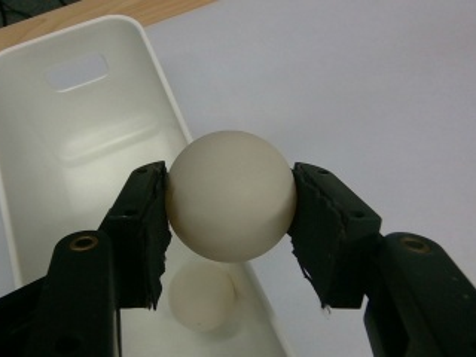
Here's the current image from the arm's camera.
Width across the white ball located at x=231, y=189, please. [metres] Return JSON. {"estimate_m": 0.038}
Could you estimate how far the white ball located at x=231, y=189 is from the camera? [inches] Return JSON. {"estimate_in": 3.5}
